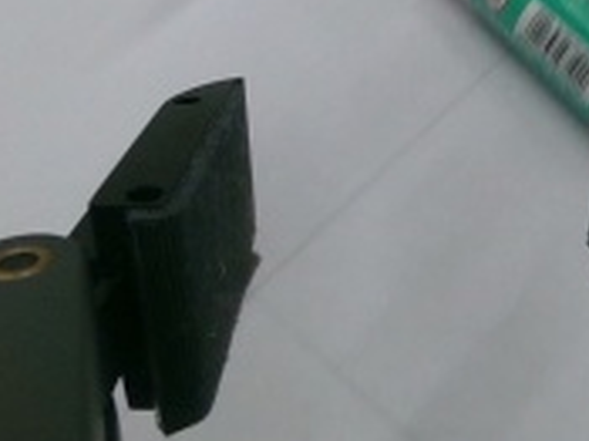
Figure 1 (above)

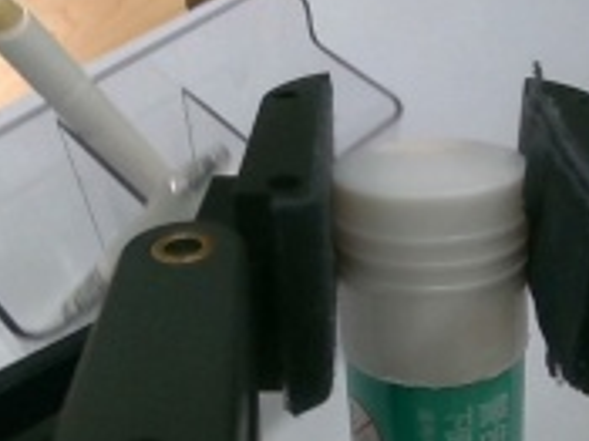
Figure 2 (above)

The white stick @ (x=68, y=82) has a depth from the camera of 191 mm.
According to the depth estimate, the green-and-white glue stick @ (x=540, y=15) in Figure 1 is 190 mm from the camera.
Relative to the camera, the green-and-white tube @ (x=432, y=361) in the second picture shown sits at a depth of 98 mm.
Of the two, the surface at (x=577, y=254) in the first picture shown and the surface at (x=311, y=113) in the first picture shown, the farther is the surface at (x=311, y=113) in the first picture shown.
